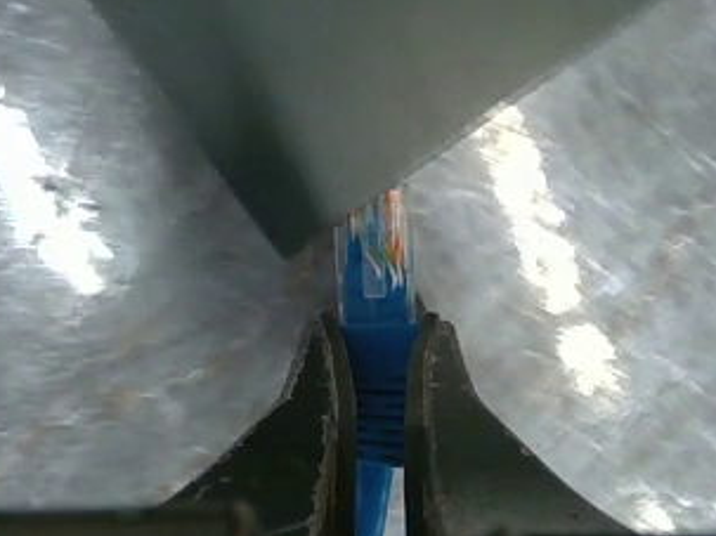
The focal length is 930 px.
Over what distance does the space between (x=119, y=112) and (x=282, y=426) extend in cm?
6.1

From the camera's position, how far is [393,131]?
128 mm

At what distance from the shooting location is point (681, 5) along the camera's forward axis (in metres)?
0.145

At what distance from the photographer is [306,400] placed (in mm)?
110

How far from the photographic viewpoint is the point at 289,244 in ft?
0.462

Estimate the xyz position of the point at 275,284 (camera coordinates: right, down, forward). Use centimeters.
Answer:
(-1.3, 0.3, 14.9)

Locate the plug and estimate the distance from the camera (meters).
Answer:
[379,258], 0.134 meters

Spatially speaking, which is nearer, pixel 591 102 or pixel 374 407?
pixel 374 407

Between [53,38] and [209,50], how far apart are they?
0.93 inches

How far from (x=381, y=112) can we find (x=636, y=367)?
7.0 cm

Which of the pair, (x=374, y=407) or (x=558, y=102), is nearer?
(x=374, y=407)

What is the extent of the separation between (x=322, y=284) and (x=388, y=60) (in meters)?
0.041

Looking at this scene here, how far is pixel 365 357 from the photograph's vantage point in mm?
130

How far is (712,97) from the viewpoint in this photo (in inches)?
5.92

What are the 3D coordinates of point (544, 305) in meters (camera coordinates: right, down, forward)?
(0.032, 0.006, 0.157)

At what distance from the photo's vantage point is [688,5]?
5.73 inches

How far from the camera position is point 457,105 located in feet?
0.421
